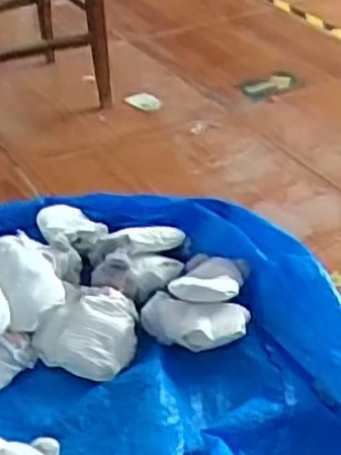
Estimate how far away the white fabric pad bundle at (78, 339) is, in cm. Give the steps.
Edge pixels: (31, 337), (137, 337)
Real size ~ 17.8 cm
Size in the image = 137 - 31 = 106 px
Focal length ~ 740 px
Depth = focal length * real size / size in the image = 740 * 17.8 / 106 = 124.3 cm
